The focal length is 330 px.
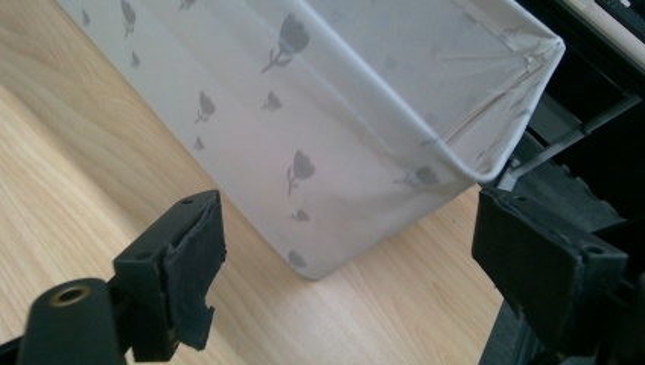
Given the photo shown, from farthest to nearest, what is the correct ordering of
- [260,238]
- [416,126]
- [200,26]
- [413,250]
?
[413,250], [260,238], [200,26], [416,126]

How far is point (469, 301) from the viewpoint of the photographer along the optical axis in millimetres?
354

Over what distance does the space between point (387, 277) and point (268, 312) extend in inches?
4.91

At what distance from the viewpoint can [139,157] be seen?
293mm

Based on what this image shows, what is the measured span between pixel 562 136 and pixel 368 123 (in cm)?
173.2

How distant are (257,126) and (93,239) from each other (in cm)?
15.5

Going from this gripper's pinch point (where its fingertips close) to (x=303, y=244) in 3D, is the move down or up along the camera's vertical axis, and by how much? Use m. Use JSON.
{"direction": "down", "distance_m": 0.042}

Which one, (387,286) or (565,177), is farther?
(565,177)

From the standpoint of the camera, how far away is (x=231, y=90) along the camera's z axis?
0.22 m

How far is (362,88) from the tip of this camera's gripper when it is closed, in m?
0.07

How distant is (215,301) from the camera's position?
259 mm

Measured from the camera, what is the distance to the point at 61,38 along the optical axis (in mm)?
321

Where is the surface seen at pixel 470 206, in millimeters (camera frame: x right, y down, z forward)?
(197, 32, 437)

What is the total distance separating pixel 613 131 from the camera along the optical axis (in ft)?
5.79

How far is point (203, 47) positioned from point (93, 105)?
15.6 cm

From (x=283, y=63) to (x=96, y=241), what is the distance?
19.7cm

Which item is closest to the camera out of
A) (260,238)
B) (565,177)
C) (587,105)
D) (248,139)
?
(248,139)

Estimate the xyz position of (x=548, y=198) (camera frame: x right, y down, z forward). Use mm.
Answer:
(1257, 90, 1823)

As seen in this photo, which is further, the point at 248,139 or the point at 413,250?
the point at 413,250

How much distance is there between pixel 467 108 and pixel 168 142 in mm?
340

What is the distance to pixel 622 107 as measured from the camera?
1.30 metres

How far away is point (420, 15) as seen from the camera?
39.2cm

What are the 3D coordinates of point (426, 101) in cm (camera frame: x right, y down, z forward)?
(13.8, -10.7, 43.4)

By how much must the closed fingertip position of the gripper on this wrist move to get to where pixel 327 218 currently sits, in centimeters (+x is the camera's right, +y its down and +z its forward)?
(-0.5, 1.8, 11.3)

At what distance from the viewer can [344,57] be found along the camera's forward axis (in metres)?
0.16

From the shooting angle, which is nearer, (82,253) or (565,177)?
(82,253)

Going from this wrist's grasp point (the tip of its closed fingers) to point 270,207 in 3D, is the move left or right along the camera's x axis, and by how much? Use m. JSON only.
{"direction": "left", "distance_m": 0.050}
